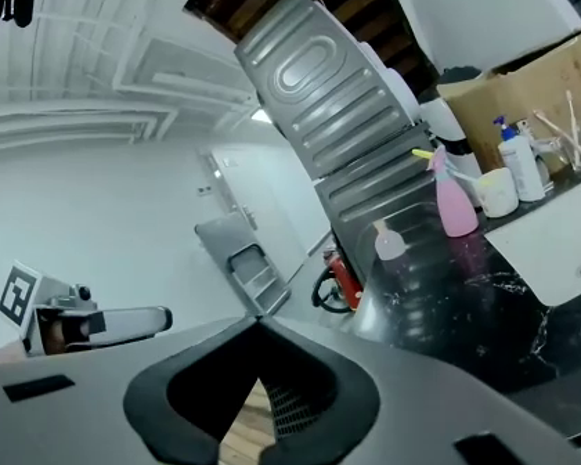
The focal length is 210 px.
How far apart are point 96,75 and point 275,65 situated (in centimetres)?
162.2

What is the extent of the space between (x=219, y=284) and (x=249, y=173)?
163.9 cm

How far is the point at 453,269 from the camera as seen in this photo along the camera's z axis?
35.8 centimetres

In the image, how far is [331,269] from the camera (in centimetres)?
137.6

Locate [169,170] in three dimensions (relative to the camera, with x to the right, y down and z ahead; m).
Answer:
(-1.299, -0.654, 1.973)

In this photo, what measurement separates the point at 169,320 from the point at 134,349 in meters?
0.139

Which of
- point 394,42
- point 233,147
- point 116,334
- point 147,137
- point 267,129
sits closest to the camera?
point 116,334

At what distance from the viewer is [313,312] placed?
5.773 feet

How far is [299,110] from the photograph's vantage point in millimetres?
841

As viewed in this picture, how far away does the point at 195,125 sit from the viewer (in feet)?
7.651

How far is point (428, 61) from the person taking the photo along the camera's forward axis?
1647 mm

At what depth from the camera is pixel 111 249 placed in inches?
52.79

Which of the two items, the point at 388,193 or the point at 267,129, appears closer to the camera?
the point at 388,193

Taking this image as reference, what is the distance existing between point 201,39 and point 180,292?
215.9cm

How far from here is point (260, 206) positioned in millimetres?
2812

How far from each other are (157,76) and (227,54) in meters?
0.673

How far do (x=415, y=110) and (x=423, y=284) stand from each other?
0.686m

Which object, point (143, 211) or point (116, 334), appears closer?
point (116, 334)

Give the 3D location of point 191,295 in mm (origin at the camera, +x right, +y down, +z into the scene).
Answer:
(-881, 586, 1750)

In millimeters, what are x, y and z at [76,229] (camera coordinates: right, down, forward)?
(-1646, 11, 1156)

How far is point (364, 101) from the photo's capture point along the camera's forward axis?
0.719 metres

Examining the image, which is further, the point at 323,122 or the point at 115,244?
the point at 115,244

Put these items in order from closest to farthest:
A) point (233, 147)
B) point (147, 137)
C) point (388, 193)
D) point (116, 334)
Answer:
1. point (116, 334)
2. point (388, 193)
3. point (147, 137)
4. point (233, 147)
